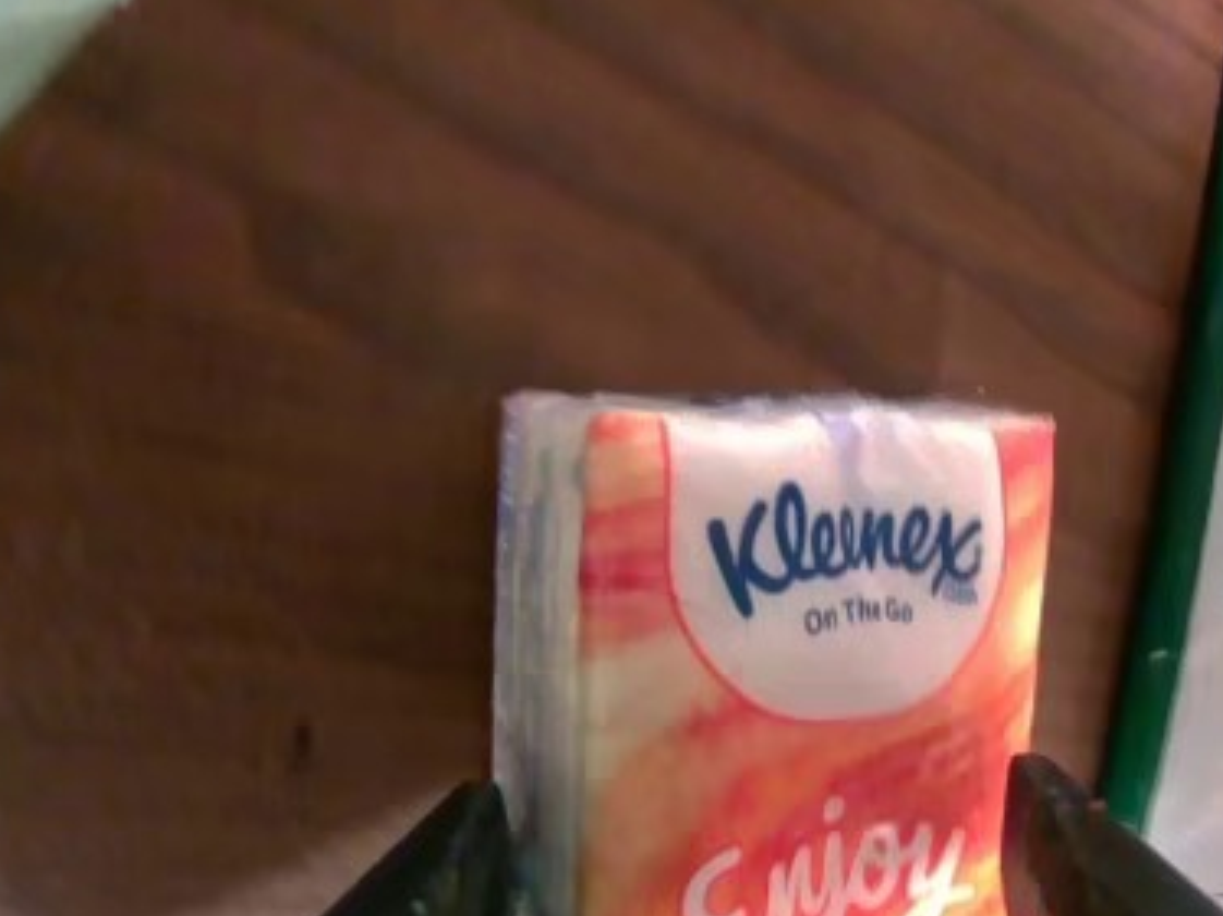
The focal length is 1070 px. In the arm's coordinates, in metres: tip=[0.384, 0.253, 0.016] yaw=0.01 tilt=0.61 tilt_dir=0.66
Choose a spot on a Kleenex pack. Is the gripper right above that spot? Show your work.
Kleenex pack: pixel (792, 610)
Where the gripper would land: (730, 862)
Offset right in the image: about 0.001 m
Offset up in the image: about 0.025 m
Image right, in the arm's axes = (cos(yaw), sin(yaw)) = (cos(0.01), sin(0.01)) = (1.000, 0.010)
Image up, in the arm's axes = (-sin(yaw), cos(yaw)) = (-0.010, 1.000)
Move = offset right * image right + offset up * image up = 0.001 * (1.000, 0.010) + 0.025 * (-0.010, 1.000) = (0.001, 0.025) m
Goal = tip + move = (0.384, 0.253) + (0.001, 0.025) = (0.385, 0.278) m
Length of the move = sqrt(0.001^2 + 0.025^2) = 0.025 m
Lined up (within 0.02 m)? 0.025 >= 0.02, so no
